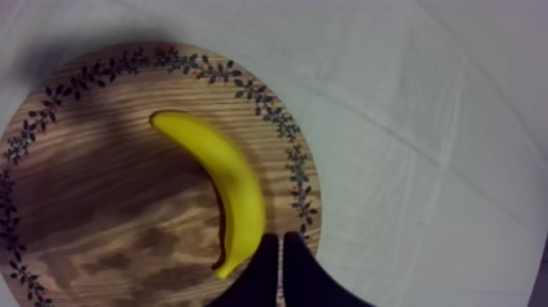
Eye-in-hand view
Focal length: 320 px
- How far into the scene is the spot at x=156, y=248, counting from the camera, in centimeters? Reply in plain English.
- Looking through the camera, the spot at x=156, y=248 is about 26.5 centimeters away.
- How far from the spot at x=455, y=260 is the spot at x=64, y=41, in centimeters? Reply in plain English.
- The Euclidean distance from the spot at x=64, y=41 to the spot at x=455, y=260 measures 60.0 centimeters.
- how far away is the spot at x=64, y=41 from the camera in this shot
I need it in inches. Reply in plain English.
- The spot at x=64, y=41 is at a depth of 8.9 inches.
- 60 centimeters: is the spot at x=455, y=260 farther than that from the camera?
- no
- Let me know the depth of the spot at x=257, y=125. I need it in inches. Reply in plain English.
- From the lens, the spot at x=257, y=125 is about 11.6 inches away.
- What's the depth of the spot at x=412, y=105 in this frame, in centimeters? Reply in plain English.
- The spot at x=412, y=105 is at a depth of 38.9 centimeters.
